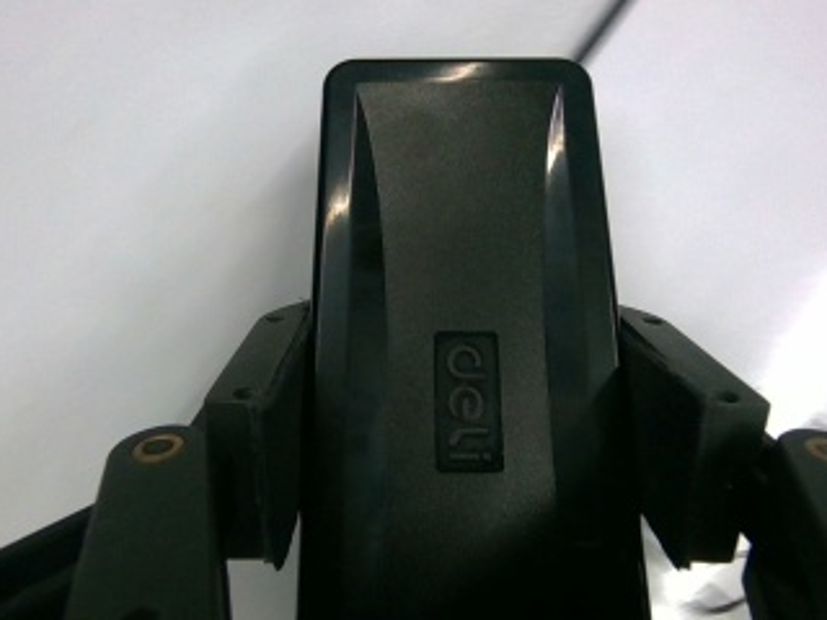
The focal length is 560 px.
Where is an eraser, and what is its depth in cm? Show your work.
Position in the image: (461, 337)
Edge pixels: (316, 339), (616, 339)
Apparent span = 616 - 316 = 300 px
Physical span ≈ 4.3 cm
Distance from the camera = focal length × physical span / apparent span = 560 × 4.3 / 300 = 8.0 cm
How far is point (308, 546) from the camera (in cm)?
7.3
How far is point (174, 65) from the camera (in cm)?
14.9
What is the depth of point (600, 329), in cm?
8.0
